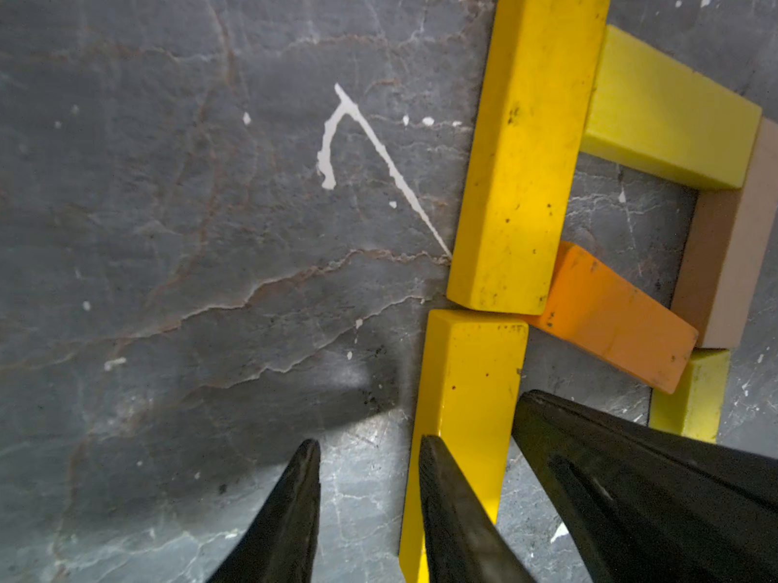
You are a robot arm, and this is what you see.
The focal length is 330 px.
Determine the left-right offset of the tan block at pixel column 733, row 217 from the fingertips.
Roughly 5.8 inches to the right.
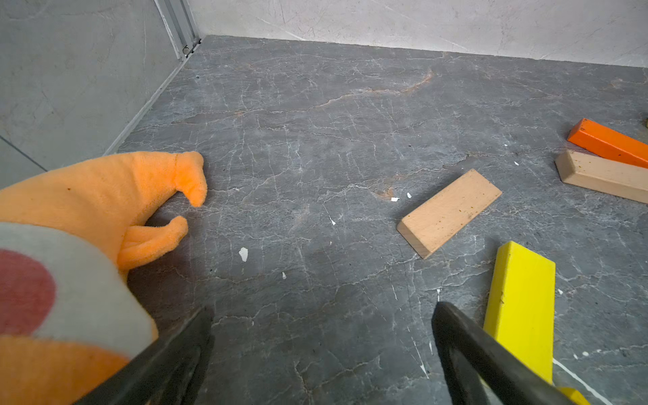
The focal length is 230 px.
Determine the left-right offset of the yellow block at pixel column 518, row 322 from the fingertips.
Roughly 4.5 inches to the right.
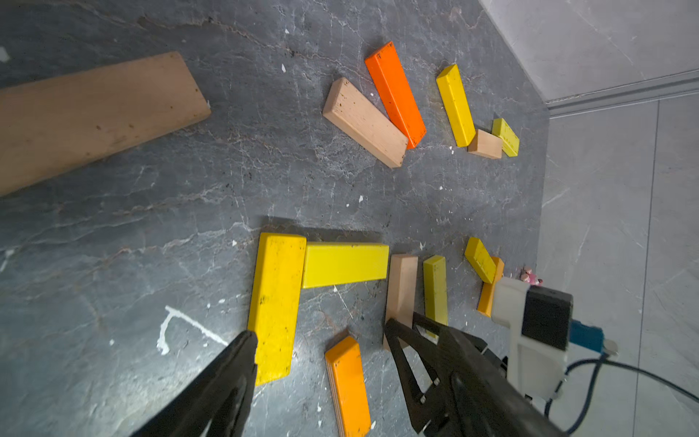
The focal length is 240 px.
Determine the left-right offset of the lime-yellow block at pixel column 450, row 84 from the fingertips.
Roughly 4.6 inches to the right.
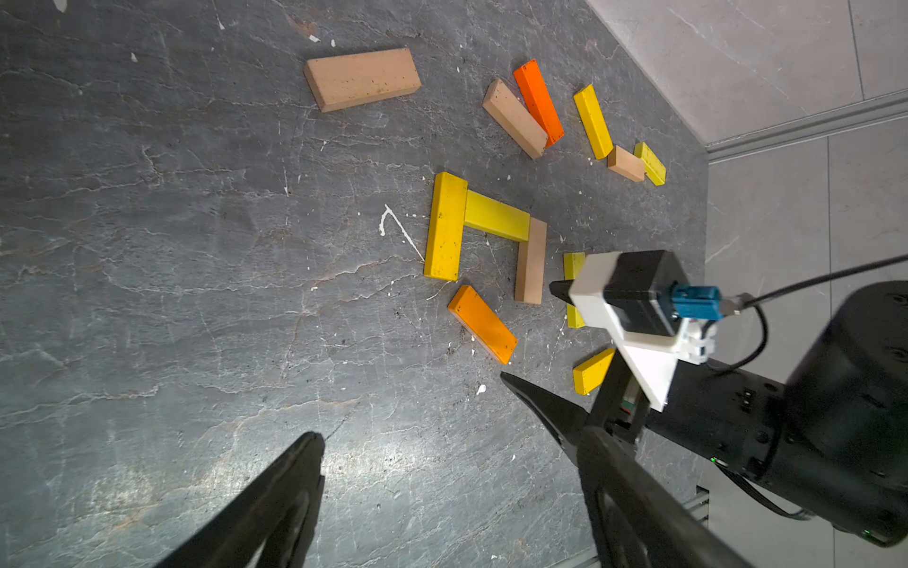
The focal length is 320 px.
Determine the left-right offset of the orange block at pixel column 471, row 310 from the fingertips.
Roughly 0.7 inches to the right.
